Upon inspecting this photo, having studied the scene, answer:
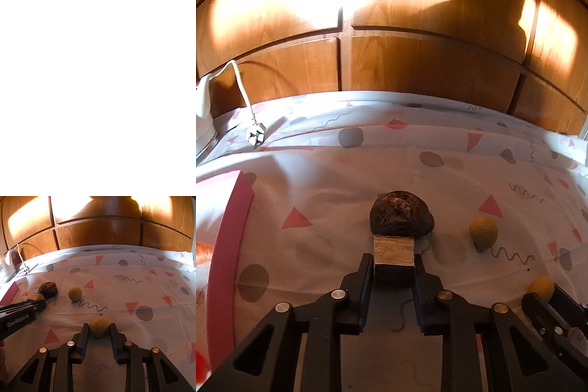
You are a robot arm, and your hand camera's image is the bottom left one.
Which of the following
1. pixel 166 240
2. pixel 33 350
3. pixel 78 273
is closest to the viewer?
pixel 33 350

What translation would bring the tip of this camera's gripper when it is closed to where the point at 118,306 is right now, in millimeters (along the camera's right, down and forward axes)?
(32, -26, 25)

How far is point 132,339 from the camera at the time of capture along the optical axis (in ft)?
0.35

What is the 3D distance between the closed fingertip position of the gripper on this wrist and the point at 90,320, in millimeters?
18

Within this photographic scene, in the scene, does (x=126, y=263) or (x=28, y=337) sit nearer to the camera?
(x=28, y=337)

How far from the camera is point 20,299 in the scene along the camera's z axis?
7.20 inches

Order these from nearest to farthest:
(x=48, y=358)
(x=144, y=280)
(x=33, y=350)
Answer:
(x=48, y=358) < (x=33, y=350) < (x=144, y=280)

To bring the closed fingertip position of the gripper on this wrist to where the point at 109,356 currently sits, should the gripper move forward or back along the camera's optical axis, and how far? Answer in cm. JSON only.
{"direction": "back", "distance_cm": 3.4}

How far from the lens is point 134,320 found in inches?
5.03

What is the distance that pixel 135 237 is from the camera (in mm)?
342

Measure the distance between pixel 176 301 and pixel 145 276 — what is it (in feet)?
0.33

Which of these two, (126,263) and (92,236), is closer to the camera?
(126,263)

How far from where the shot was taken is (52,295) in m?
0.18

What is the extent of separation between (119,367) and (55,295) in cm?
17.7

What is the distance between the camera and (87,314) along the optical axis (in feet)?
0.47

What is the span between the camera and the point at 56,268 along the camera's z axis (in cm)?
27.1

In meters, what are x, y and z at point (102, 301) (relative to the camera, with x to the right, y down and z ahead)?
(0.007, 0.013, 0.163)

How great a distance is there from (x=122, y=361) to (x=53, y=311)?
139mm

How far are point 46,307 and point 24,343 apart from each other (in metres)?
0.08

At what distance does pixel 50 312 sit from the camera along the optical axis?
0.499 feet

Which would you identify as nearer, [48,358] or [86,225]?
[48,358]

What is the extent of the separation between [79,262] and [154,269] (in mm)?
228

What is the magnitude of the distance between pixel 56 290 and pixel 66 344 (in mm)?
138

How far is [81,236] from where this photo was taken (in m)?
0.35

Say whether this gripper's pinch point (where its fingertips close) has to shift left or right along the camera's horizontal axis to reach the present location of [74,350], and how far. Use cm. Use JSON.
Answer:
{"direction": "left", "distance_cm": 2.3}

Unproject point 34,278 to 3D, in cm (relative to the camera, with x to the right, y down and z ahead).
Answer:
(-20.4, -5.3, 24.6)

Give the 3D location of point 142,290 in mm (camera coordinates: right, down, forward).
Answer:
(91, -8, 177)
